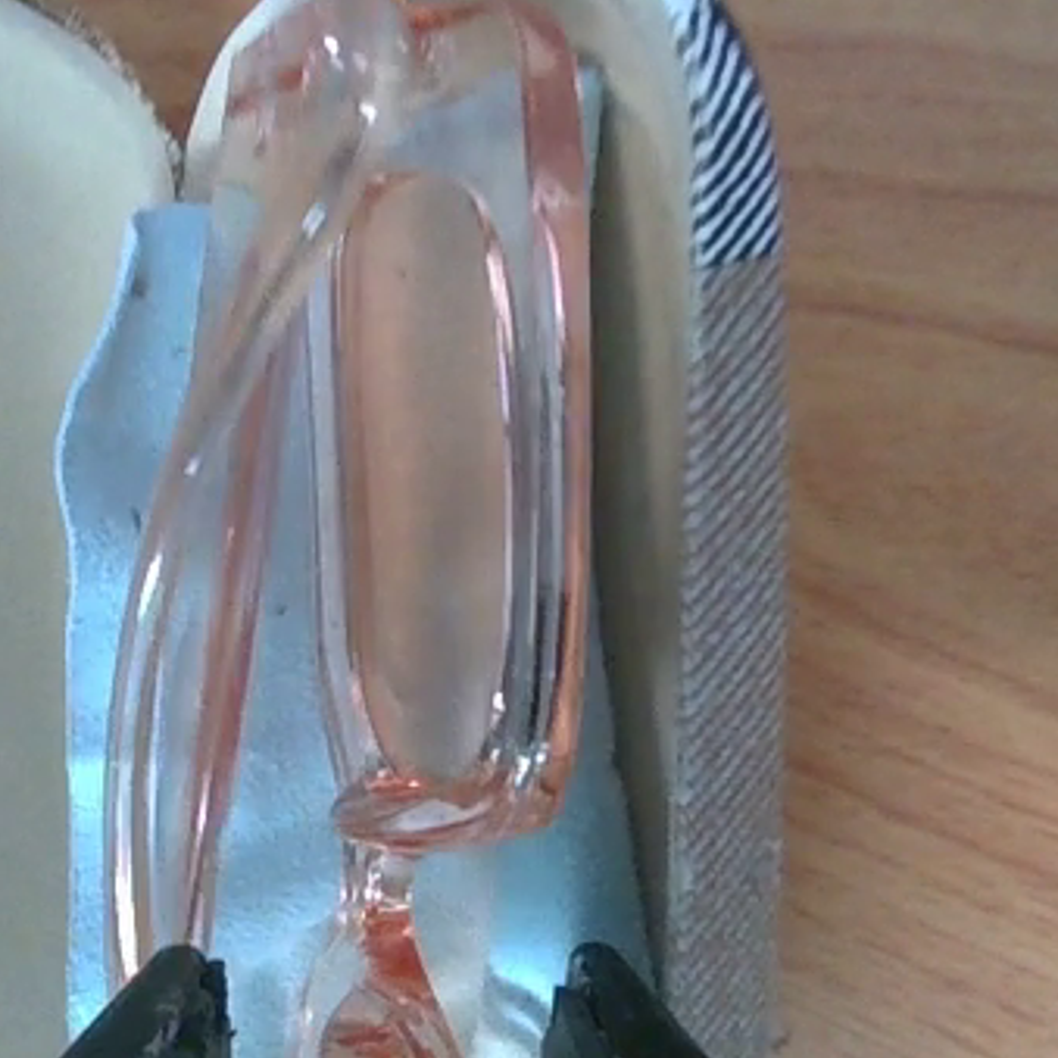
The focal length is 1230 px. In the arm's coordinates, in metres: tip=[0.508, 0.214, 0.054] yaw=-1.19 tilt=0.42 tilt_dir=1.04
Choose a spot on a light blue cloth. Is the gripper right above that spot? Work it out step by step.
Light blue cloth: pixel (513, 906)
Where the gripper would land: (405, 947)
Gap right in the picture ≈ 0.009 m
Gap up in the picture ≈ 0.006 m
Picture right, in the arm's axes = (cos(yaw), sin(yaw)) = (cos(-1.19), sin(-1.19)) = (0.372, -0.928)
Picture up, in the arm's axes = (-sin(yaw), cos(yaw)) = (0.928, 0.372)
Move = gap right × picture right + gap up × picture up = 0.009 × (0.372, -0.928) + 0.006 × (0.928, 0.372) = (0.009, -0.006) m
Goal = tip + move = (0.508, 0.214) + (0.009, -0.006) = (0.517, 0.208) m
Length of the move = √(0.009² + (-0.006)²) = 0.011 m
Lined up (within 0.02 m)? 0.011 < 0.02, so yes
